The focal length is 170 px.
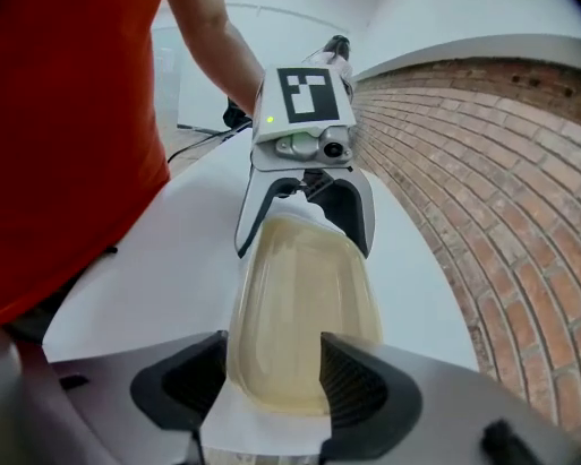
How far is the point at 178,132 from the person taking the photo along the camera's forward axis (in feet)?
7.960

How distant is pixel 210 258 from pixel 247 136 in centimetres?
52.2

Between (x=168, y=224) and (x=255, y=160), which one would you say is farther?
(x=168, y=224)

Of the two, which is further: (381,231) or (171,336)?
(381,231)

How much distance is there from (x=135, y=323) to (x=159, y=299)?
0.108 ft

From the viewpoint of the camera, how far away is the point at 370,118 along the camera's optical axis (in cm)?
133.1

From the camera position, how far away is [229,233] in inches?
8.64

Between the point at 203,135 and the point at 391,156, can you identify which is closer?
the point at 391,156

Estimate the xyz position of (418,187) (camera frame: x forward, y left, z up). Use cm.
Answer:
(65.1, -54.4, 20.0)

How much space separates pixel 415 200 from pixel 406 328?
2.065 feet

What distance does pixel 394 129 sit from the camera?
36.93 inches

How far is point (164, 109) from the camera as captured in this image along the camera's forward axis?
7.830ft

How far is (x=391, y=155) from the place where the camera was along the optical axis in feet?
2.994

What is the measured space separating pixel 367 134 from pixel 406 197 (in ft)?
2.970

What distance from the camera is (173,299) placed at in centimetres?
13.8

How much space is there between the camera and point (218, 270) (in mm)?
176

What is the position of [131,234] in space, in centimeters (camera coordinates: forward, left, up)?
(17.0, 20.4, 0.2)
